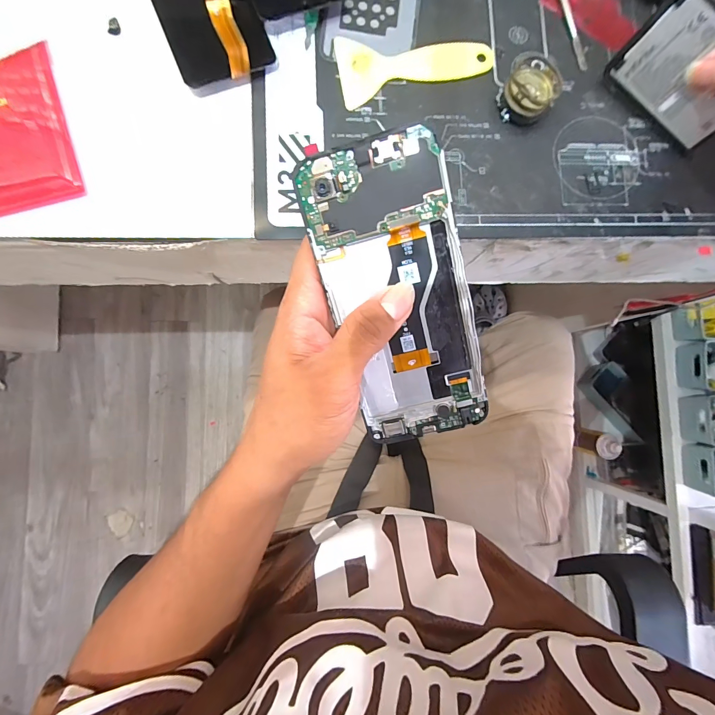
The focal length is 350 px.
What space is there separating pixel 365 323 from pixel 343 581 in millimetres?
244

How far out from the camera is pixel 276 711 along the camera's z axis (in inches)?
6.61

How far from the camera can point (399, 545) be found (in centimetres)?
31.6

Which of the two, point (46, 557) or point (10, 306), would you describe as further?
point (46, 557)

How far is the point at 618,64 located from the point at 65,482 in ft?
4.440

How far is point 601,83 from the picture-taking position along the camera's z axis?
28.8 centimetres

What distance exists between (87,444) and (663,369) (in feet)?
4.828

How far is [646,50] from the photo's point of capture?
259 millimetres

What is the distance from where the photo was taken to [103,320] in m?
1.016

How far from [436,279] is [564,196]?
17.7cm

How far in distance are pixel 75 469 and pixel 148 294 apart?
524mm

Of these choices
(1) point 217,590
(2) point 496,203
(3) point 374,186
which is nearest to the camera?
(3) point 374,186

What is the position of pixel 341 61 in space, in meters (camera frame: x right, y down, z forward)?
(-0.012, -0.229, 0.274)

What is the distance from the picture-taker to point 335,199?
175 mm

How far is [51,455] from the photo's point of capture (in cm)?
98.0

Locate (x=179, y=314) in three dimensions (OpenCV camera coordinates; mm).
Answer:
(-485, -117, 963)

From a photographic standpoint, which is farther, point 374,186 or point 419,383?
point 419,383

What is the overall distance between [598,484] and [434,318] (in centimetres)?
112.5

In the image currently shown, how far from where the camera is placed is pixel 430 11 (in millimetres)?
283

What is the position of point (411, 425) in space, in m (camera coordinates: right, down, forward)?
(0.033, 0.042, 0.216)

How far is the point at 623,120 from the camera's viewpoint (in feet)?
0.952

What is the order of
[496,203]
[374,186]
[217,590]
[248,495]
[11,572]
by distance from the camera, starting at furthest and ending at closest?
[11,572], [496,203], [217,590], [248,495], [374,186]

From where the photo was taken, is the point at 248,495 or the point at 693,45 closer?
the point at 248,495
